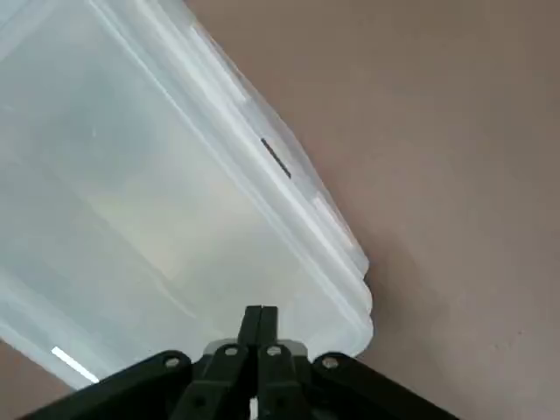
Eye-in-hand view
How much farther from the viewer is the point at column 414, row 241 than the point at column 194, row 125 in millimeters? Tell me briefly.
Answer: Estimated 169 mm.
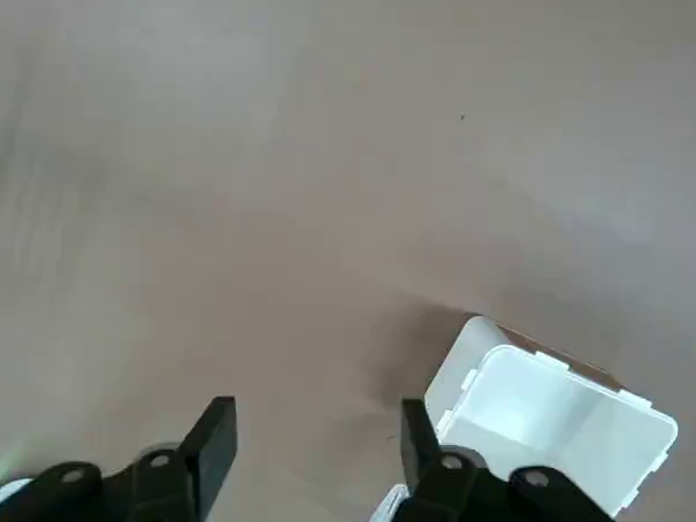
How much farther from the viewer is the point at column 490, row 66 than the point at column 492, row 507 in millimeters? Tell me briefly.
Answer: Estimated 371 mm.
